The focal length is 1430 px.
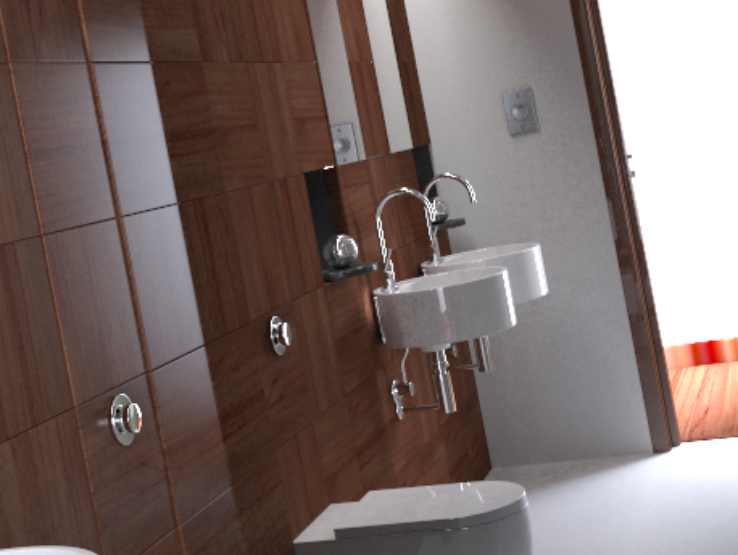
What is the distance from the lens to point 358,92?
117 inches

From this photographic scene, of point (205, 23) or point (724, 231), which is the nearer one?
point (724, 231)

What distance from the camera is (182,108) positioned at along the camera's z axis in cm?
309

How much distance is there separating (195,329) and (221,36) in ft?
2.10

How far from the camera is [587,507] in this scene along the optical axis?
9.77ft

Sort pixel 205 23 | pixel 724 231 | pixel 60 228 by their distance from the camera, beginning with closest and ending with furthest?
pixel 60 228 → pixel 724 231 → pixel 205 23

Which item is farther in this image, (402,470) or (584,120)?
(402,470)

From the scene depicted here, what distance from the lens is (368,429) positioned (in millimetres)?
3081

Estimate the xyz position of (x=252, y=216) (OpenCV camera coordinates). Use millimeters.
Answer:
(-253, -131, 3083)

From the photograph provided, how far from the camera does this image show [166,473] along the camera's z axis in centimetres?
289

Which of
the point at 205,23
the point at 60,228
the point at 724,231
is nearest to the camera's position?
the point at 60,228

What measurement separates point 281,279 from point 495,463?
59 centimetres

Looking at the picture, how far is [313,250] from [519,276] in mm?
438

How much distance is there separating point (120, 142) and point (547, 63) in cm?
87

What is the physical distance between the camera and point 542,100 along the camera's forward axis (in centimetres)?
288

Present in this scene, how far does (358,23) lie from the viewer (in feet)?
9.71

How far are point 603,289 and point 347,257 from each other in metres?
0.53

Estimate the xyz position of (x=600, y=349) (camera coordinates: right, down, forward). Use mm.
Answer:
(456, 140, 2926)

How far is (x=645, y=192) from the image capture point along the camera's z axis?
112 inches

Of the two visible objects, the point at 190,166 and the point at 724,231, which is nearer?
the point at 724,231

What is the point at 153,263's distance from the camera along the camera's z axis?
296cm

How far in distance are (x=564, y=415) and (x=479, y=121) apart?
616 mm

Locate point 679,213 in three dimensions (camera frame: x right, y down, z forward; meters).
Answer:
(0.60, -0.13, 2.85)
